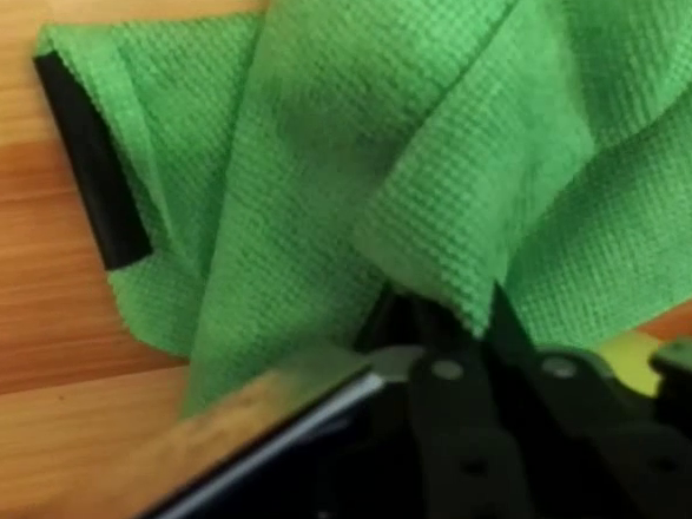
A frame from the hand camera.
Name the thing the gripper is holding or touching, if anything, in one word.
Towel
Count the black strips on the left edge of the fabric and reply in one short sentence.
There is one black strip.
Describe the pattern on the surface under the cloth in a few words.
Wood grain in light and reddish-brown planks
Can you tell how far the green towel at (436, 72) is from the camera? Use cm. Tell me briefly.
The green towel at (436, 72) sits about 15.7 centimeters away.
